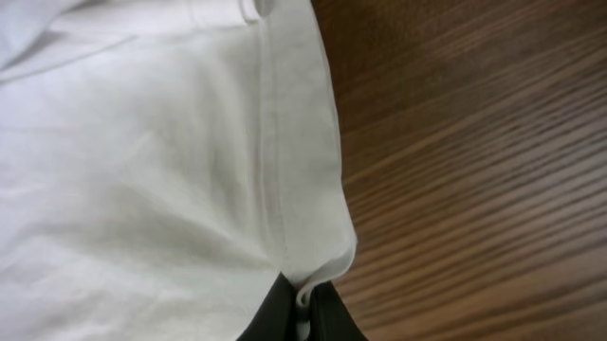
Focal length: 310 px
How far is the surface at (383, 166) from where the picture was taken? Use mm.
180
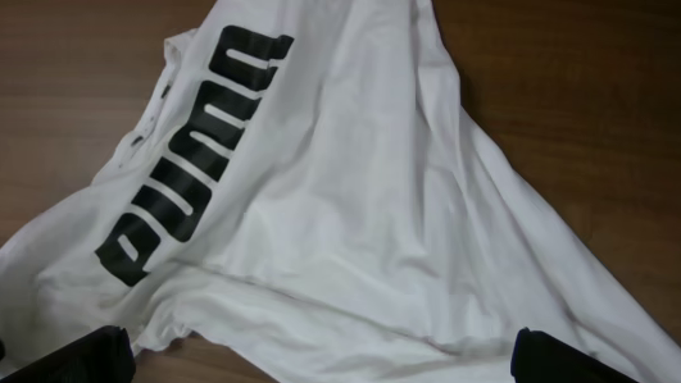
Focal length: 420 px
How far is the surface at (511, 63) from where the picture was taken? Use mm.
364
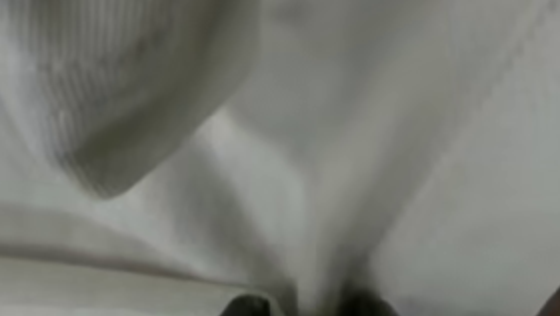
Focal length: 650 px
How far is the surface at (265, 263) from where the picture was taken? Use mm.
100
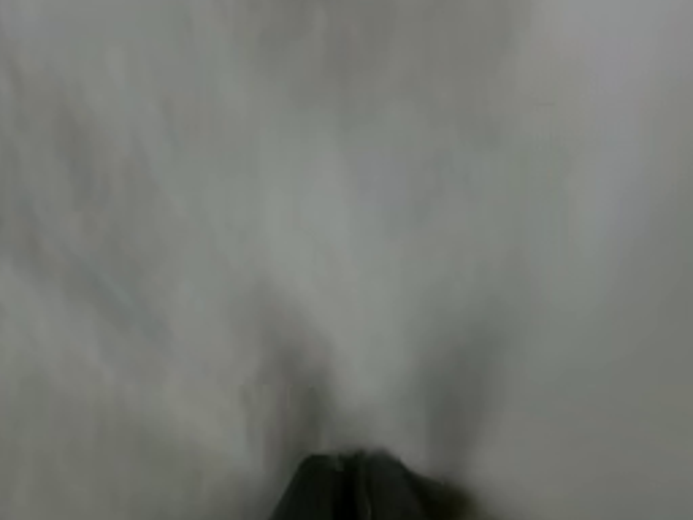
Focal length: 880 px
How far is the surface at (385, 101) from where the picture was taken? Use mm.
94
